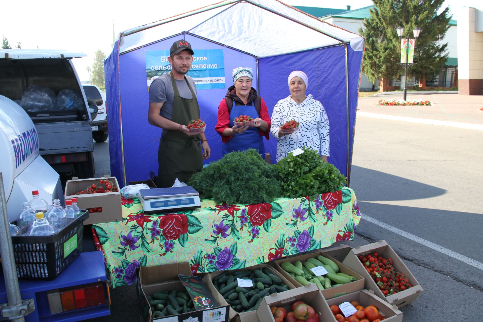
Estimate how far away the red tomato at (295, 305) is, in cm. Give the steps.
Edges: (290, 310), (303, 301)
True span ~ 10.8 cm
Span in pixels = sqrt((303 - 290)**2 + (310 - 301)**2) = 16 px
Focal length ~ 360 px
Distance from the camera = focal length * true span / span in pixels = 360 * 10.8 / 16 = 243.0 cm
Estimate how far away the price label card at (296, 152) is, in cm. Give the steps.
Edges: (289, 152), (304, 151)
True span ~ 13.8 cm
Span in pixels = sqrt((304 - 289)**2 + (152 - 151)**2) = 15 px
Distance from the camera = focal length * true span / span in pixels = 360 * 13.8 / 15 = 331.2 cm
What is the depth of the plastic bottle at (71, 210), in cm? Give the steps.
Edges: (66, 199), (71, 222)
True span ~ 14.9 cm
Span in pixels = sqrt((71 - 66)**2 + (222 - 199)**2) = 24 px
Distance from the camera = focal length * true span / span in pixels = 360 * 14.9 / 24 = 223.5 cm
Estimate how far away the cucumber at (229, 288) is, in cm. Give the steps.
Edges: (219, 292), (237, 282)
True span ~ 15.7 cm
Span in pixels = sqrt((237 - 219)**2 + (292 - 282)**2) = 21 px
Distance from the camera = focal length * true span / span in pixels = 360 * 15.7 / 21 = 269.1 cm
